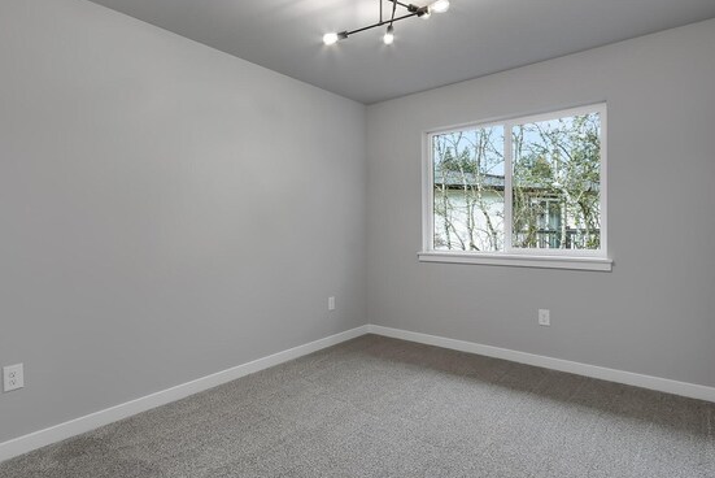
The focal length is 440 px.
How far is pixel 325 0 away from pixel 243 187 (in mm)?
1418

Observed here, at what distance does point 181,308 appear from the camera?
2.84m

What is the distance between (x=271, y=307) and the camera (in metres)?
3.47

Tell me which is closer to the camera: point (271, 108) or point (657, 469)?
point (657, 469)

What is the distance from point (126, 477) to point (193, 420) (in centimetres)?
57

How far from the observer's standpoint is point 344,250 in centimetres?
418

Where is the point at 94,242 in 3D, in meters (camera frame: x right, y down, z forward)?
(-1.46, 0.02, 2.38)

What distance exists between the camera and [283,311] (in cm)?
357

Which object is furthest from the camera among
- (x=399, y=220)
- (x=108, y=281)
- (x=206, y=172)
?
(x=399, y=220)

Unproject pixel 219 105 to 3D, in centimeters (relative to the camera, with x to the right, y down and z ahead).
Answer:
(-97, -94, 305)

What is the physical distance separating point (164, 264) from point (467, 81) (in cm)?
279

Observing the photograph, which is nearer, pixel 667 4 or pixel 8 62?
pixel 8 62

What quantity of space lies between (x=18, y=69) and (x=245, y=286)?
186 centimetres

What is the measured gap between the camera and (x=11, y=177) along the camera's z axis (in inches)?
81.4

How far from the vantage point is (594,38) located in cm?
292

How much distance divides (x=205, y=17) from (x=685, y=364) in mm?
3627

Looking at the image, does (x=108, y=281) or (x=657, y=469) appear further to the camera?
(x=108, y=281)

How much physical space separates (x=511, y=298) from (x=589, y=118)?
1.45 m

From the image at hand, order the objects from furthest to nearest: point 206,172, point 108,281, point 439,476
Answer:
point 206,172, point 108,281, point 439,476

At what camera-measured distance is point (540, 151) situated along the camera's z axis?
11.5 feet

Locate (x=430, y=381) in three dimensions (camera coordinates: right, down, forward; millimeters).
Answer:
(507, 997, 3128)

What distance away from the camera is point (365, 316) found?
14.6 ft

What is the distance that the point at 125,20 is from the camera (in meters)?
2.50
